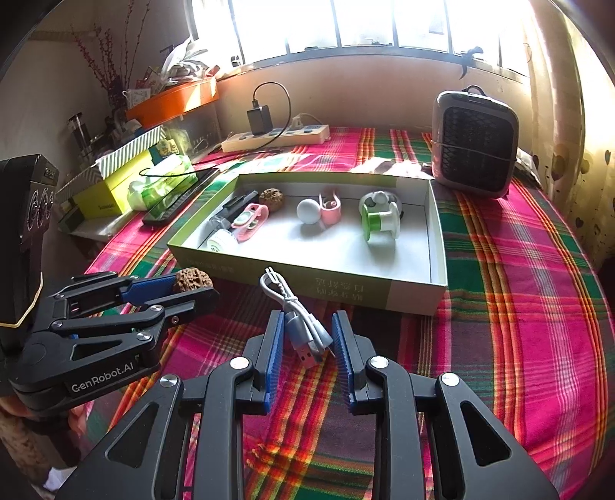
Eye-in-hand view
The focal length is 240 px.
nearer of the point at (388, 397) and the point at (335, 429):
the point at (388, 397)
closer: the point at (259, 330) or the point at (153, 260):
the point at (259, 330)
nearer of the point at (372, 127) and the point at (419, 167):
the point at (419, 167)
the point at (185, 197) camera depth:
35 centimetres
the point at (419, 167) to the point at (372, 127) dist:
26 centimetres
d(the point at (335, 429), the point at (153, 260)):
27 centimetres
